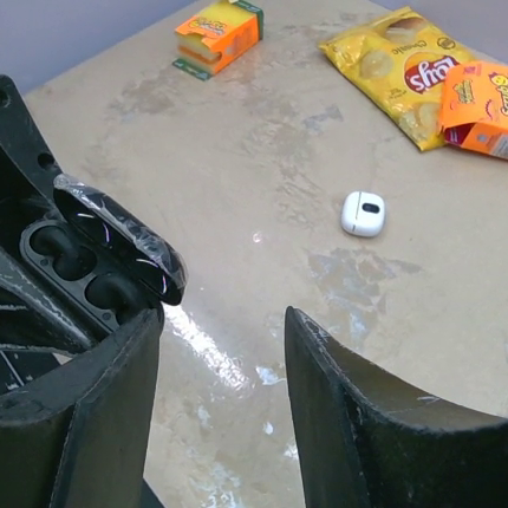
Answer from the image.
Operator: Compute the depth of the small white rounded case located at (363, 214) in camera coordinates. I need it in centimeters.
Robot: 49.7 centimetres
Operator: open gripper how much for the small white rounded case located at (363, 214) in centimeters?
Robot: 4.7 centimetres
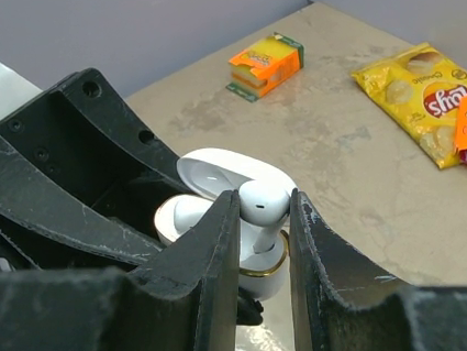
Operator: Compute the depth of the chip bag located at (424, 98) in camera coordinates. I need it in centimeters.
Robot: 65.8 centimetres
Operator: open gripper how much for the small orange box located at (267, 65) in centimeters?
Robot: 8.7 centimetres
